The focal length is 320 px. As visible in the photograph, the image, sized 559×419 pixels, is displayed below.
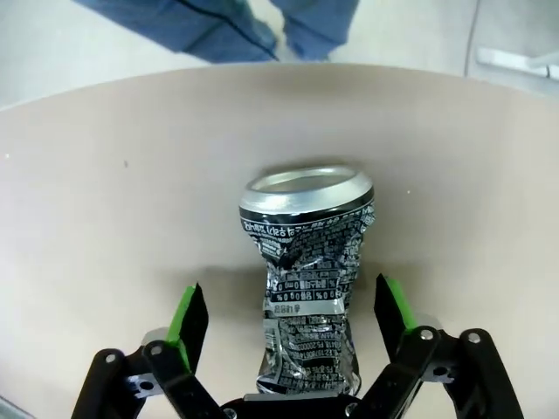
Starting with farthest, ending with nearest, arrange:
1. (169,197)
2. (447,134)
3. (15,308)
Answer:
(15,308) → (169,197) → (447,134)

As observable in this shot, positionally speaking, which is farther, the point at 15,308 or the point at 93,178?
the point at 15,308

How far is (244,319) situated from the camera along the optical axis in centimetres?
16.7

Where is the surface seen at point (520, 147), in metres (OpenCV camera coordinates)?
(0.128, -0.036, 0.131)

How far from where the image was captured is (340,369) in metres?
0.124

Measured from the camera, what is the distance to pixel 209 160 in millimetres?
149

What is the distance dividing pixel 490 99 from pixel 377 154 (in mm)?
70

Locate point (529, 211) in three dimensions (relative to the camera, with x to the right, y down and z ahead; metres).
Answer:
(0.139, -0.002, 0.138)

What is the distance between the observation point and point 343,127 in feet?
0.460

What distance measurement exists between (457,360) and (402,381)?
0.027 m

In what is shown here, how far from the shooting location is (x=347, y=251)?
0.117 meters

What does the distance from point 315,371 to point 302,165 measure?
9.3cm

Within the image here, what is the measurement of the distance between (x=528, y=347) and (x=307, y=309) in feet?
0.565

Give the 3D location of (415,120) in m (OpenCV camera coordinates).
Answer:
(0.064, -0.045, 0.136)

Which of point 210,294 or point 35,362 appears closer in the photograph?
point 210,294

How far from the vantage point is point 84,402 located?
0.237ft

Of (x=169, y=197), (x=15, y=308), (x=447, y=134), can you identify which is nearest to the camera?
(x=447, y=134)

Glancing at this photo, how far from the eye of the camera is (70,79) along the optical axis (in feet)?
3.045

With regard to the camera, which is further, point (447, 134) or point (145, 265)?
point (145, 265)

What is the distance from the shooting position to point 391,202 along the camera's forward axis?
5.74 inches

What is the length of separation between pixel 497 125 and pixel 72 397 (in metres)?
0.375

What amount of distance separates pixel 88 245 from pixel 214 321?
0.292 feet

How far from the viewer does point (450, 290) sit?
0.500 ft
